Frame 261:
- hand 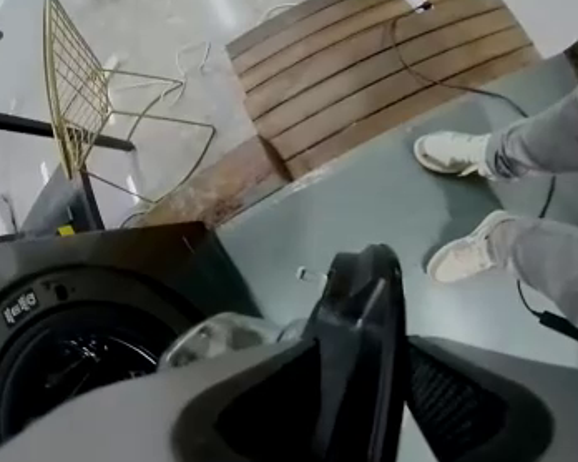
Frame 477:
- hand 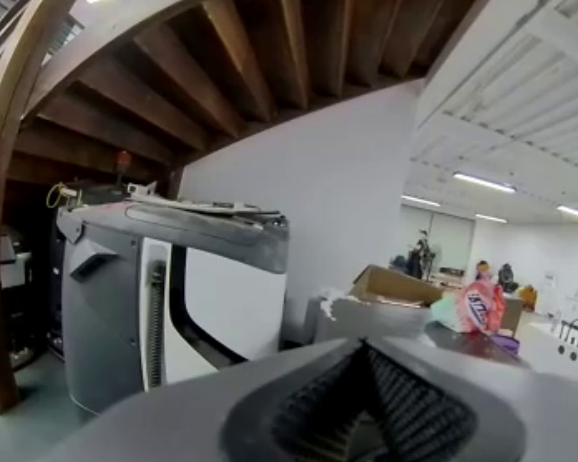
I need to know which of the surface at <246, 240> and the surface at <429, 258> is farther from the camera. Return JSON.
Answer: {"answer": "surface at <429, 258>"}
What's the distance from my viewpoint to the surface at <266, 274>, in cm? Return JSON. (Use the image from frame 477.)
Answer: {"answer_cm": 68.3}
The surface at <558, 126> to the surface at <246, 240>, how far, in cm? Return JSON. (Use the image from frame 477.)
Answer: {"answer_cm": 306.6}
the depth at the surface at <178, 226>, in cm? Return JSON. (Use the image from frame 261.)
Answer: {"answer_cm": 61.5}
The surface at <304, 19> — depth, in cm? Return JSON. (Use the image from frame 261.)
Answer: {"answer_cm": 76.8}
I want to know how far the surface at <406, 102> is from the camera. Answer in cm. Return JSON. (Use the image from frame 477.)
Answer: {"answer_cm": 170.8}
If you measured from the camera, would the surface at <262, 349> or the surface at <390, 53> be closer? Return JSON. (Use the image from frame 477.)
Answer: {"answer": "surface at <262, 349>"}
